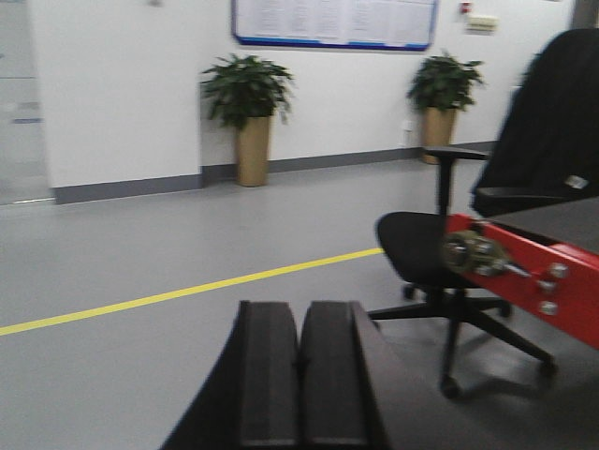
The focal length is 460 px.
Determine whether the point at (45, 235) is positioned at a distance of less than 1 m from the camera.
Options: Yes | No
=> No
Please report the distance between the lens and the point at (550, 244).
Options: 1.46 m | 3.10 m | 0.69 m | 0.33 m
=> 0.69 m
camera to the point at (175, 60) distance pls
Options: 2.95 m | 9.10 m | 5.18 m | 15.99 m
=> 2.95 m
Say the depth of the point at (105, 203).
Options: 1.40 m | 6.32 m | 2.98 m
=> 2.98 m
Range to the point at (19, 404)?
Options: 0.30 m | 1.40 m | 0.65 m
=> 1.40 m
